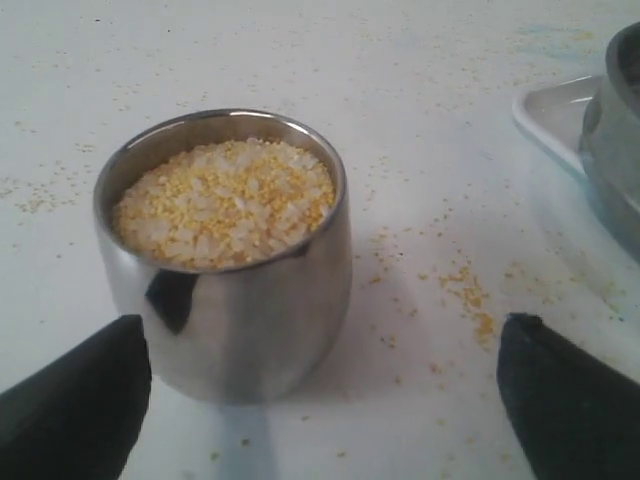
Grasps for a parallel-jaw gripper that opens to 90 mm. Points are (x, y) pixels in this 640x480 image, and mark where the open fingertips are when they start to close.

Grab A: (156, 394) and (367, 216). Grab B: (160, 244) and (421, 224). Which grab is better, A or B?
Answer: A

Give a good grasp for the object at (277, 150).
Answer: [[88, 292], [371, 246]]

